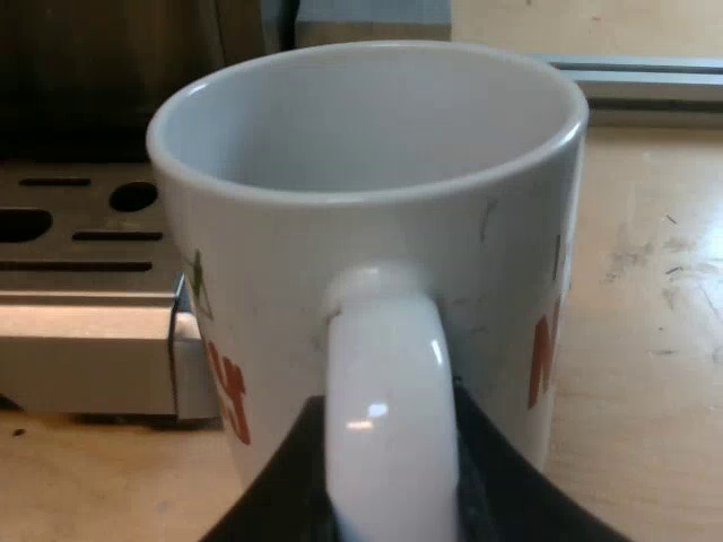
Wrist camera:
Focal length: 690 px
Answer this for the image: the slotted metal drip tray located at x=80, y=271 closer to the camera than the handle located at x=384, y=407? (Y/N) N
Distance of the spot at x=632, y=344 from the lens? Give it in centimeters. approximately 30.3 cm
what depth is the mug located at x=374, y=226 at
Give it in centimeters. approximately 10.2 cm
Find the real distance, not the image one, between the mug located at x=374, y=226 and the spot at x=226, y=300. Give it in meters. approximately 0.034 m
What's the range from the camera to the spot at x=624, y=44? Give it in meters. approximately 0.477 m
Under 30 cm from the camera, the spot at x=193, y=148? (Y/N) Y
